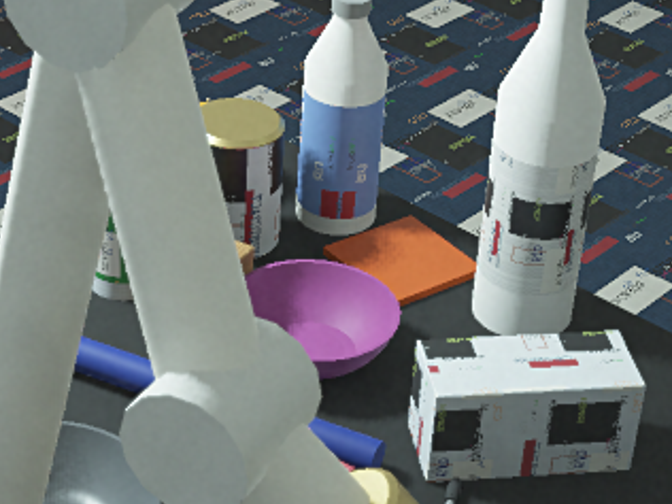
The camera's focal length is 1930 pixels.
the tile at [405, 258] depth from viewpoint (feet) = 4.9
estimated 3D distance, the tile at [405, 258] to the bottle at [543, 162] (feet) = 0.6
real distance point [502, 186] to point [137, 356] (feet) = 0.9
